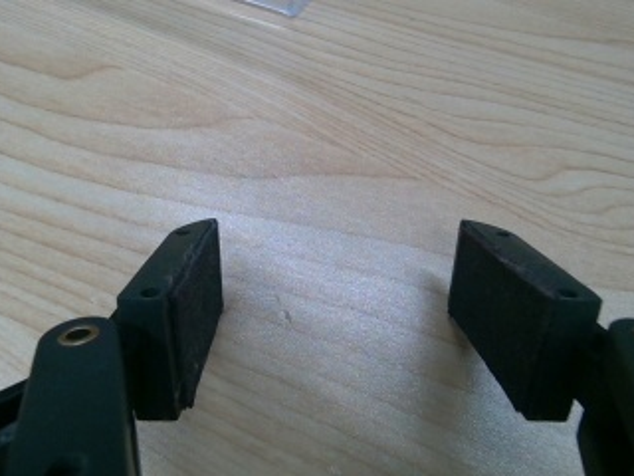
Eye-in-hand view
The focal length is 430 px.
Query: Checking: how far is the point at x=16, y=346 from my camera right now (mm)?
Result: around 102 mm
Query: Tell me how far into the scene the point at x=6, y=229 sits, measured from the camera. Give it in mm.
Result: around 117 mm
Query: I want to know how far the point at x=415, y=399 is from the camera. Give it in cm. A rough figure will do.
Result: around 10 cm
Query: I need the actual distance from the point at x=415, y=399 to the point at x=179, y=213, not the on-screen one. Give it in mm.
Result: around 79 mm
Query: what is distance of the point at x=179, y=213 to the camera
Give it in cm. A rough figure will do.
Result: around 12 cm
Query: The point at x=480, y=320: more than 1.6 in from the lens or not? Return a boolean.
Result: true
